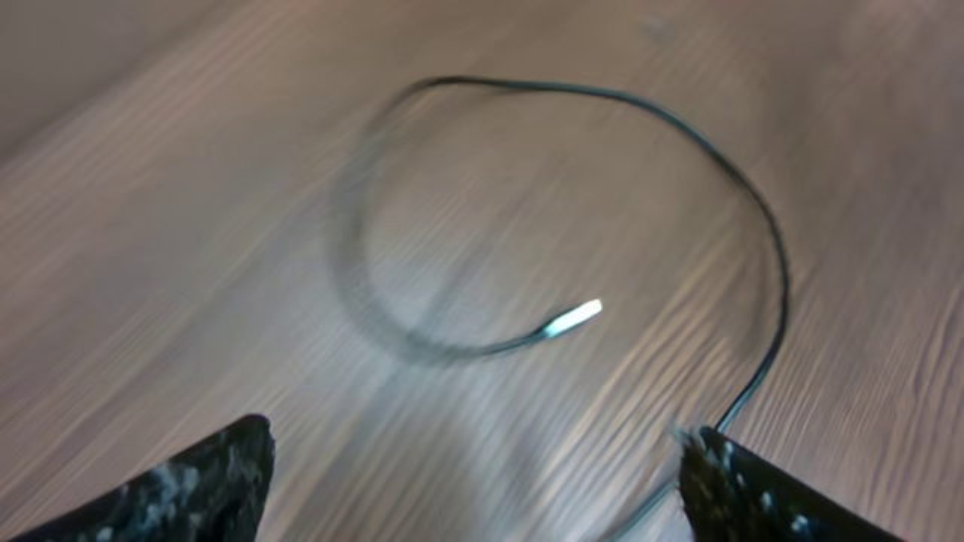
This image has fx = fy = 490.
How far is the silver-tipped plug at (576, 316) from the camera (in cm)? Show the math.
True size ≈ 4.4 cm
Edge pixels: (542, 334), (601, 303)
Size in pixels = √((601 - 542)² + (334 - 303)²) = 67 px
Depth = focal length · true size / size in pixels = 490 · 4.4 / 67 = 32.2 cm
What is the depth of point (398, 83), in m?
0.352
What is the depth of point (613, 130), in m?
0.361
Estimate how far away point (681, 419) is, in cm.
30.1
